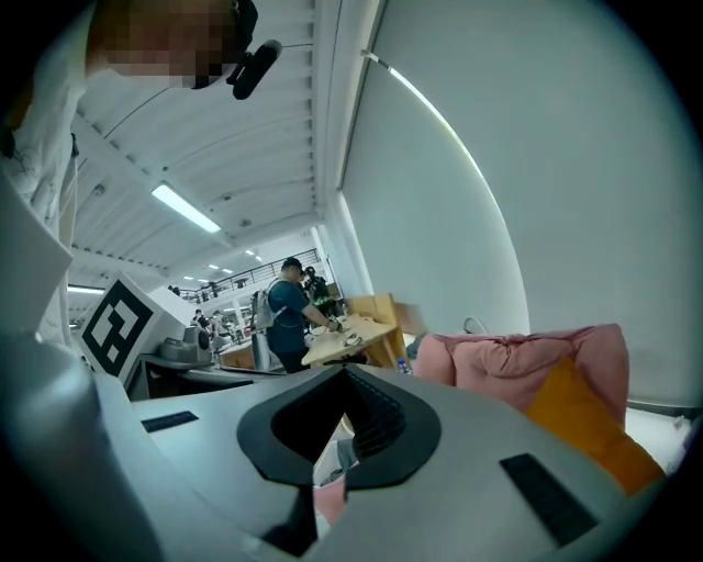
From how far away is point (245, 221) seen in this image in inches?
78.88

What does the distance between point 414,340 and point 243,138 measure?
2440mm

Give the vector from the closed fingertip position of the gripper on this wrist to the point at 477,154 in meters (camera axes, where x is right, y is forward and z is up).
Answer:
(0.504, 0.359, 0.544)

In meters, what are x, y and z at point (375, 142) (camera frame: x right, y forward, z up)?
(0.190, 1.071, 1.065)

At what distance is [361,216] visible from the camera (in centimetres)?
177.9

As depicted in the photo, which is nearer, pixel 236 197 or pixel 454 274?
pixel 454 274

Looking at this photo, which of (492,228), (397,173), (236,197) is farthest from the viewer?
(236,197)

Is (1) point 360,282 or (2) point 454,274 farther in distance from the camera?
(1) point 360,282

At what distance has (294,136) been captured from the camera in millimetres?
1398

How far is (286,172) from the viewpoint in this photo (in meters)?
1.844

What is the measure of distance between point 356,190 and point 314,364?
172.6cm

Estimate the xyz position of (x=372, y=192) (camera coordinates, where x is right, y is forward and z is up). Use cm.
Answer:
(20.2, 140.0, 78.3)

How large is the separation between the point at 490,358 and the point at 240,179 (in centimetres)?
253.7

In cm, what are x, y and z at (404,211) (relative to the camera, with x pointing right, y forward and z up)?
(38.3, 109.8, 48.0)

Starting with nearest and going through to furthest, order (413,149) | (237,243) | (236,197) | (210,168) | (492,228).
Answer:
1. (492,228)
2. (413,149)
3. (210,168)
4. (236,197)
5. (237,243)

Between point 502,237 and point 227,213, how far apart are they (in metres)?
2.924

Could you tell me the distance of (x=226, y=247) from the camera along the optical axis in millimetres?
2575

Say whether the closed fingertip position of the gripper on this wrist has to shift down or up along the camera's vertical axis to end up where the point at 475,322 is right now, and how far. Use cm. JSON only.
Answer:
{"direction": "down", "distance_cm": 19.4}

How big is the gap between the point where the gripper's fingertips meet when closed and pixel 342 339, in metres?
1.361

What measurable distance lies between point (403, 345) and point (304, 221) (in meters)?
2.603

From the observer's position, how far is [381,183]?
1.222 m

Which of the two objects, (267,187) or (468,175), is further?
(267,187)

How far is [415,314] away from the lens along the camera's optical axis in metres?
1.369

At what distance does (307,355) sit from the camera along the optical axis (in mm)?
1257

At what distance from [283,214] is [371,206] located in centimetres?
183.5

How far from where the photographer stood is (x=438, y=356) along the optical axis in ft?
1.694

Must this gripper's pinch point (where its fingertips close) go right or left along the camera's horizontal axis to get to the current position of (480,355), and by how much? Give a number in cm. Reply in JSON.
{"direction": "right", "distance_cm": 40.1}
